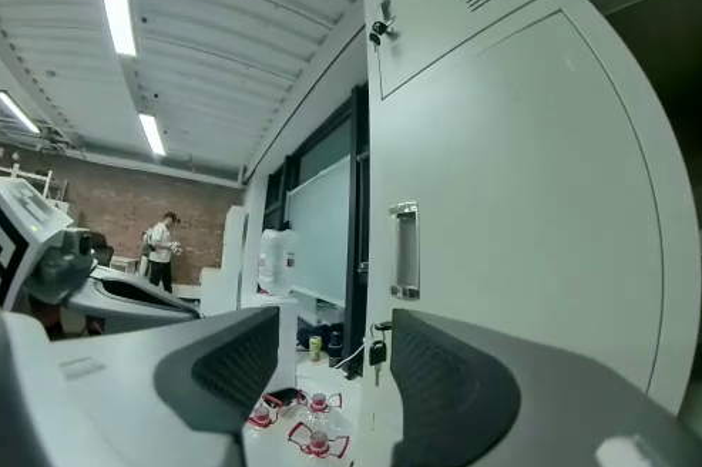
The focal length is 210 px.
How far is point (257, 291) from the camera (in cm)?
341.5
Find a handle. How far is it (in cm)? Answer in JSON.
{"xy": [406, 269], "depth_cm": 22.5}
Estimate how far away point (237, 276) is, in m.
3.381
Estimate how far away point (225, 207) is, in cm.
437.1
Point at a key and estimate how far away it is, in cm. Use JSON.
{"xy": [378, 350], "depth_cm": 19.9}
